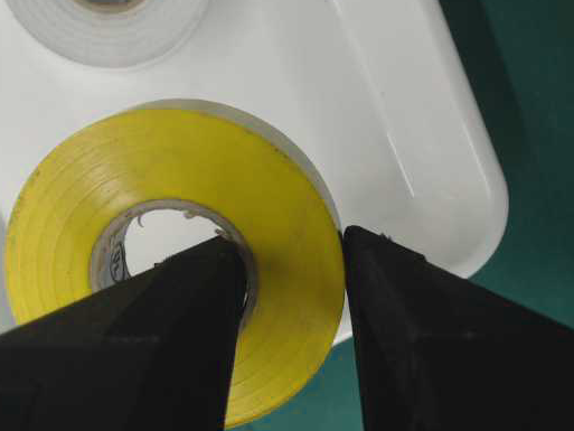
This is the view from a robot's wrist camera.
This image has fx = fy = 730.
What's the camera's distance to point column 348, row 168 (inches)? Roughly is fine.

Approx. 12 in

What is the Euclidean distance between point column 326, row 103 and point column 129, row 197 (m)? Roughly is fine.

Approx. 0.18 m

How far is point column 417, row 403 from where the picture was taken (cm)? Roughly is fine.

Approx. 9 cm

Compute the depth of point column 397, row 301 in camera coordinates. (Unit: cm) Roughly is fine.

Approx. 10 cm

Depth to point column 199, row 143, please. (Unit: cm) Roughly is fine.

Approx. 14 cm

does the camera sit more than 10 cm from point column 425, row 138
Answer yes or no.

Yes

